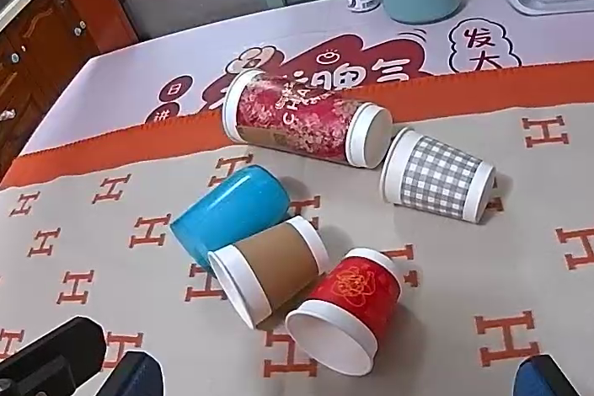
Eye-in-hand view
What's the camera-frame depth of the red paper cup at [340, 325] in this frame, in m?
0.34
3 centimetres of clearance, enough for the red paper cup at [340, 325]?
No.
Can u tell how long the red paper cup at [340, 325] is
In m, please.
0.09
